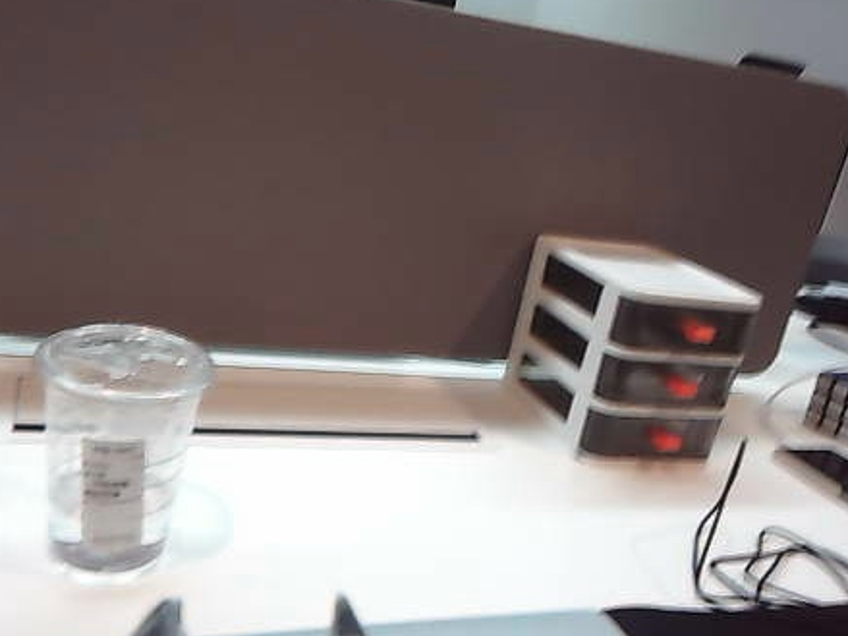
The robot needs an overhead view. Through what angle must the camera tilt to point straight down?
~73 deg

